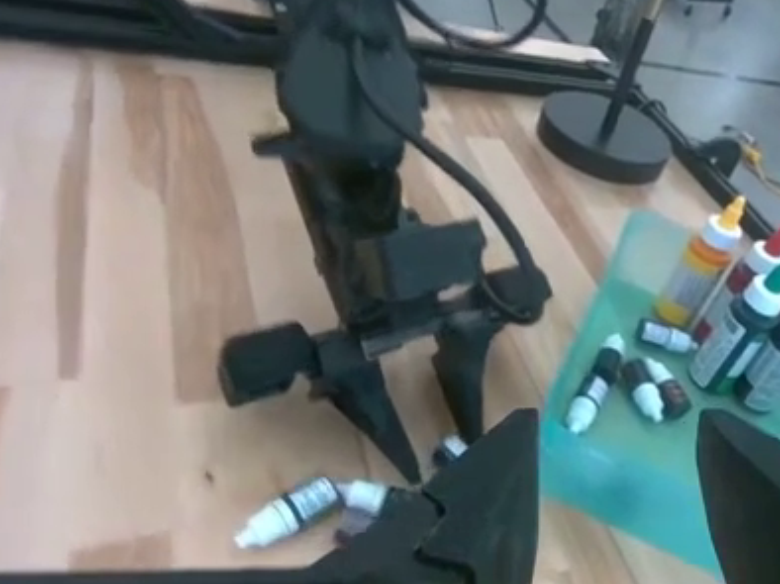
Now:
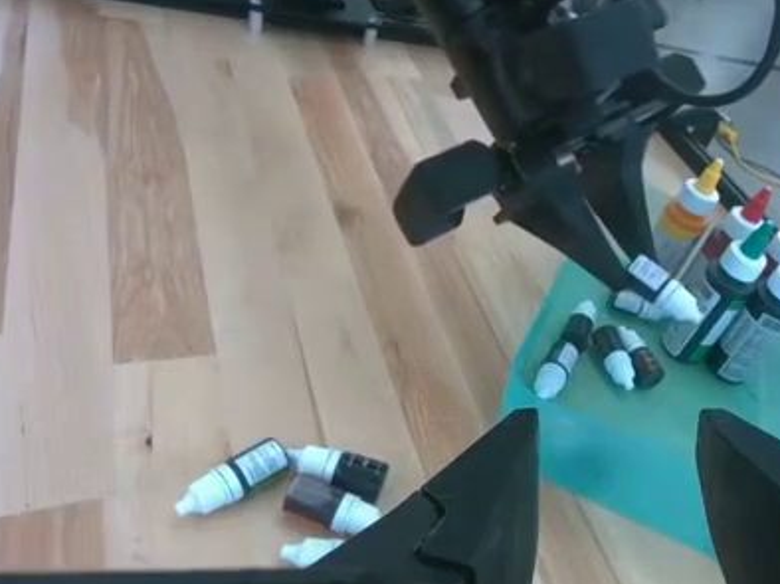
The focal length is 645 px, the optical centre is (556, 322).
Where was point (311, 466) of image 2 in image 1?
[359, 500]
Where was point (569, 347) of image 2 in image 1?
[598, 381]
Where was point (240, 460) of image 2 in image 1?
[294, 495]
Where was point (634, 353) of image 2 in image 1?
[662, 385]
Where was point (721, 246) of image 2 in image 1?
[745, 280]
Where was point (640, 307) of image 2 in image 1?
[667, 339]
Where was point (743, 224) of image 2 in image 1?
[766, 259]
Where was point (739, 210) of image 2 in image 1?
[762, 245]
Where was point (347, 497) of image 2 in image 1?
hidden
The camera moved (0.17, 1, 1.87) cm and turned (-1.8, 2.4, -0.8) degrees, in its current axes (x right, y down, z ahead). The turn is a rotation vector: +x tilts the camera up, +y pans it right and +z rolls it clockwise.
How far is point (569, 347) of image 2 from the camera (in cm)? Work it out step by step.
Same point in image 1: (598, 381)
Lens distortion: small
With the camera's turn undone = (598, 381) rotated by (1.8, -2.4, 0.8) degrees = (570, 361)
Disparity in y = 361 - 347 = 14 px
Pixels from centre = 361 - 322 = 39 px
Depth = (focal length * move down - pixels from centre * move ahead) / disparity = (645 * 1 - 39 * 1.87) / 14 = (645 - 72.93) / 14 = 572.07 / 14 = 40.9 cm
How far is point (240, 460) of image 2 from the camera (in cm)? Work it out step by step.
Same point in image 1: (294, 495)
Lens distortion: small
With the camera's turn undone = (294, 495) rotated by (1.8, -2.4, 0.8) degrees = (262, 472)
Disparity in x = 262 - 240 = 22 px
Pixels from centre = 262 - 556 = -294 px
Depth = (focal length * move right - pixels from centre * move ahead) / disparity = (645 * 0.17 - (-294) * 1.87) / 22 = (109.65 - (-549.78)) / 22 = 659.43 / 22 = 30.0 cm
